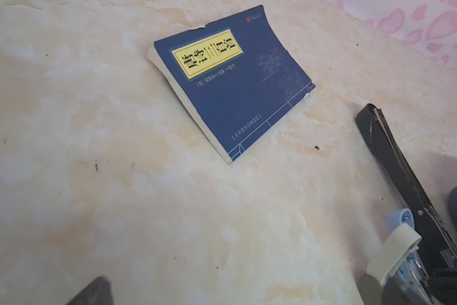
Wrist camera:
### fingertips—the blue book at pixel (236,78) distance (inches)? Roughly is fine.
10 inches

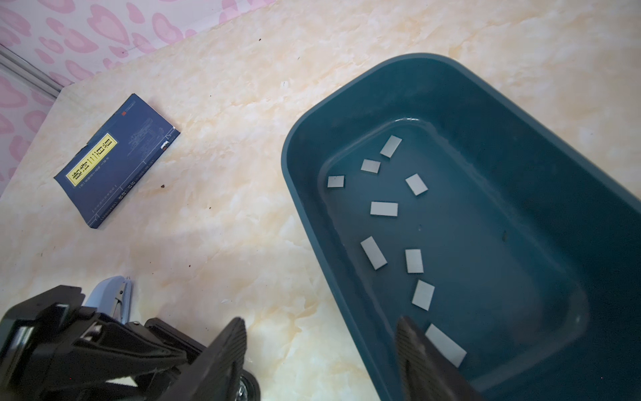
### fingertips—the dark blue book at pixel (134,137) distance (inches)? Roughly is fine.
17 inches

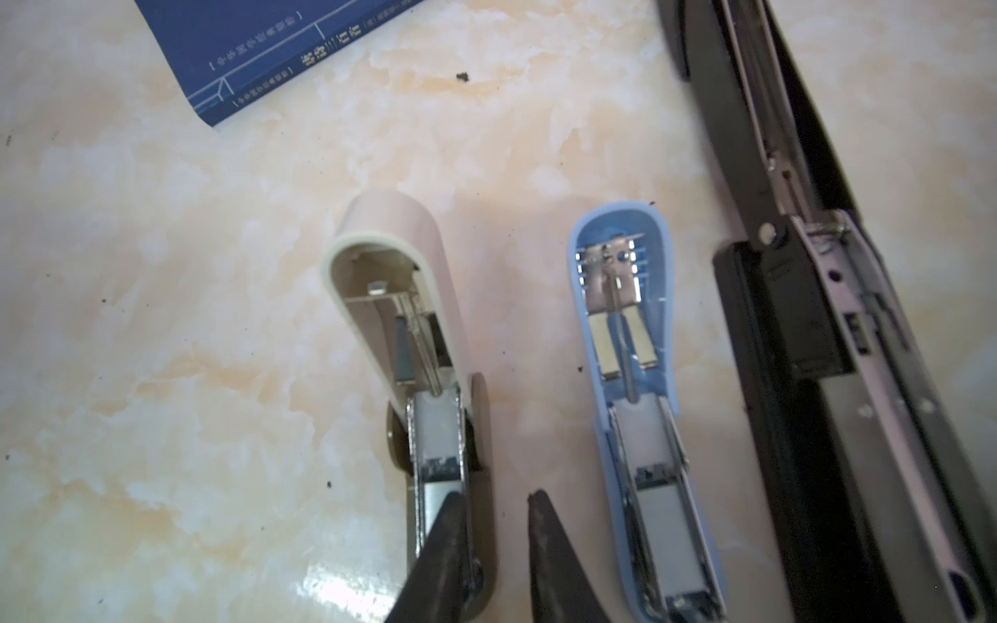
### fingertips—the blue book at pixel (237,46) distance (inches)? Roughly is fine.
9 inches

